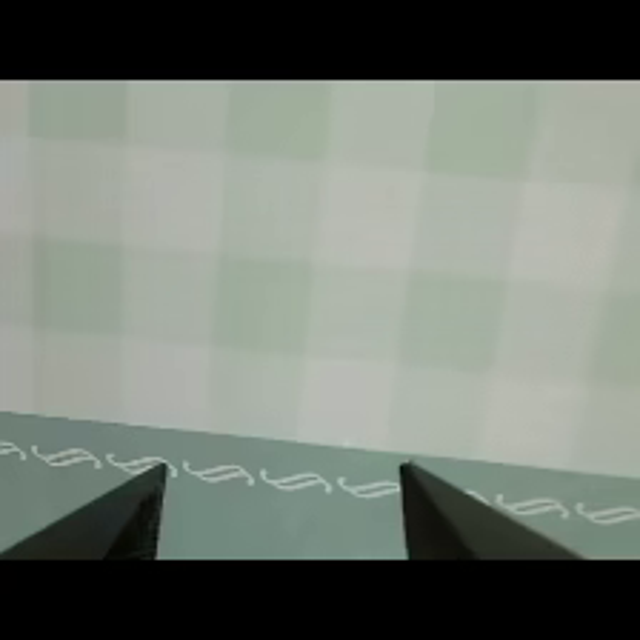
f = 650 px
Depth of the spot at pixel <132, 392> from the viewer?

Roughly 29.3 cm.

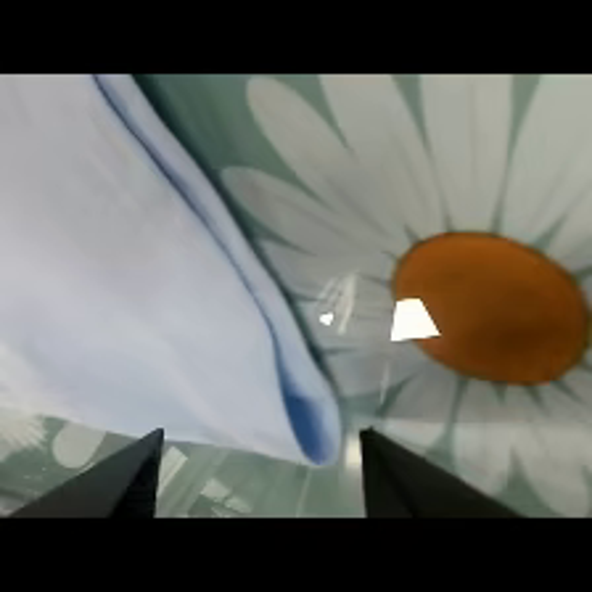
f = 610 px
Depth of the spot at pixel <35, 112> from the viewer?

Roughly 15.4 cm.

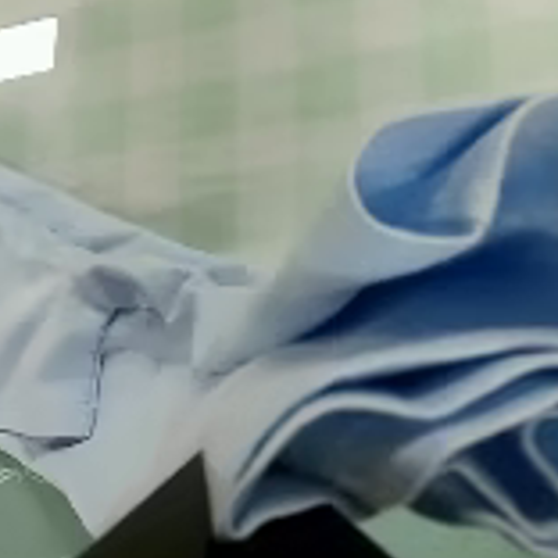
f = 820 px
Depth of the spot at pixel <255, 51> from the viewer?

Roughly 54.8 cm.

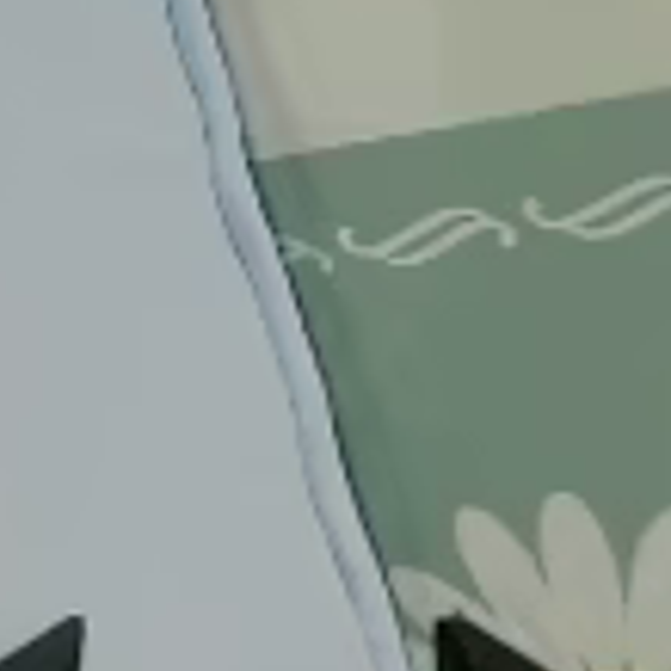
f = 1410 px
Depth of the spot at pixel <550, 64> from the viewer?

Roughly 23.4 cm.

